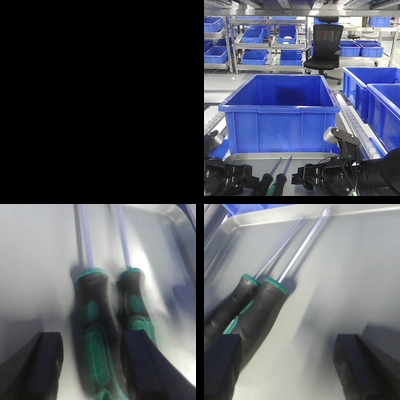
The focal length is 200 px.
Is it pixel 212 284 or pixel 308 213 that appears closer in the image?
pixel 308 213

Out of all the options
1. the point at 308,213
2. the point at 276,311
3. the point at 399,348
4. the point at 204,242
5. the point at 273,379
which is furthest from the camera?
the point at 204,242

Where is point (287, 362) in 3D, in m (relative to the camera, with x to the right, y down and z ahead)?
(-0.013, 0.054, 0.181)

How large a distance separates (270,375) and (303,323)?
5.5 centimetres

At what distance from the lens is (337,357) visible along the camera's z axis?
0.366ft

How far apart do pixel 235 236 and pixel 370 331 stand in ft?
0.84

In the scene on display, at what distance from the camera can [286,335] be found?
194 millimetres

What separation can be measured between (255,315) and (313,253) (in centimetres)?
9.4

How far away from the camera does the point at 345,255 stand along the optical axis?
20.1cm

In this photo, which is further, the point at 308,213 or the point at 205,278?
the point at 205,278

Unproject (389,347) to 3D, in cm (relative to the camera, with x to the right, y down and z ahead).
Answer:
(6.2, 3.2, 15.2)

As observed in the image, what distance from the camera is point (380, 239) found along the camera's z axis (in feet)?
0.63

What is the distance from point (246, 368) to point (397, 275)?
160 mm

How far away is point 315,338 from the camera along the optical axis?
18.0 cm

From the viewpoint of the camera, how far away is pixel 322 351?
0.17 meters

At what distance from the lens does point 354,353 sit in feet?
0.32

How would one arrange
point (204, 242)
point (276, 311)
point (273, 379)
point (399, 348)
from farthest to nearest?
point (204, 242) → point (276, 311) → point (273, 379) → point (399, 348)

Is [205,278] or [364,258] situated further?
[205,278]

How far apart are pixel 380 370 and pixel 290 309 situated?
5.19 inches

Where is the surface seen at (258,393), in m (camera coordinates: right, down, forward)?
(-0.039, 0.082, 0.181)

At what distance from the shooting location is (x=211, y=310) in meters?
0.27

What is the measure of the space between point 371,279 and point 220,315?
0.497 feet

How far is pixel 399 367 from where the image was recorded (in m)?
0.08
